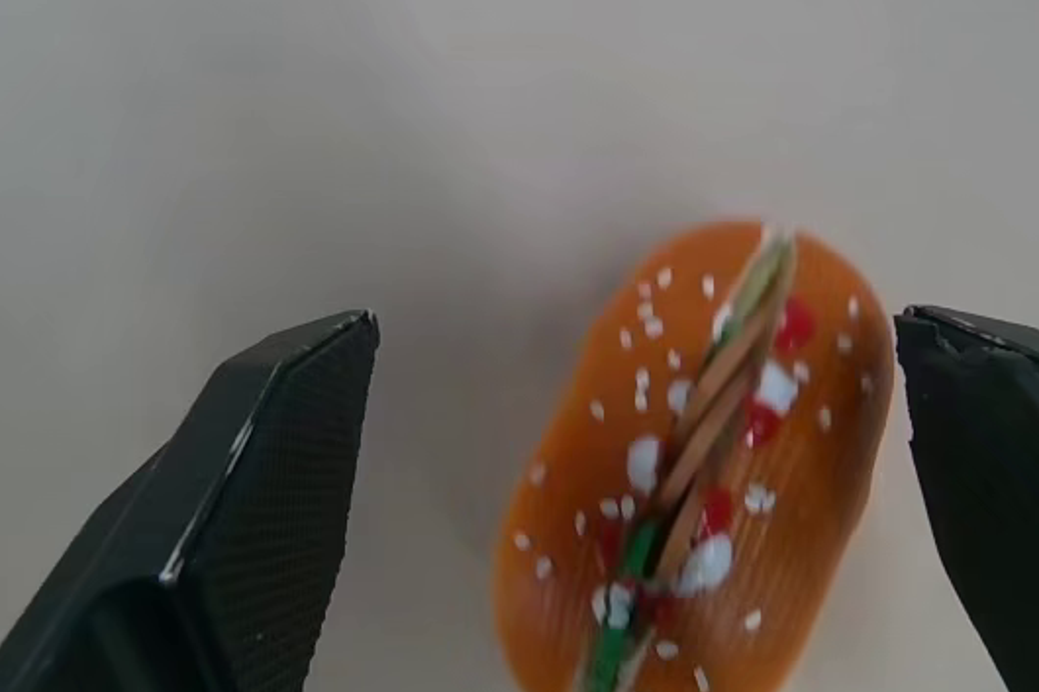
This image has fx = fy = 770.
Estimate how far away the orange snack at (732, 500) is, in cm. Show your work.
Actual size ≈ 4.1 cm
Endpoints: (552, 422), (842, 548)
Size in the image = √((842 - 552)² + (548 - 422)²) = 316 px
Depth = focal length × actual size / size in the image = 770 × 4.1 / 316 = 10.0 cm
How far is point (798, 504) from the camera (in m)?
0.096
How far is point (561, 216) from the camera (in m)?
0.155
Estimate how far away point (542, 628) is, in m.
0.102
